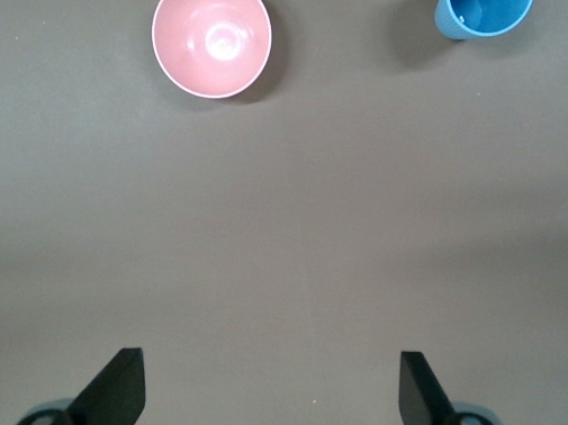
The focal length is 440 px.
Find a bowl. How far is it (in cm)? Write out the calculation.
Location: (210, 20)
Endpoints: (152, 34), (271, 34)
Apparent span = 271 - 152 = 119 px
Real span ~ 13.5 cm
Distance = focal length * real span / apparent span = 440 * 13.5 / 119 = 49.9 cm
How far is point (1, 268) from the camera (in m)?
0.613
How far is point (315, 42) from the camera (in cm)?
52.9
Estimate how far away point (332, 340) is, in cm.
60.3
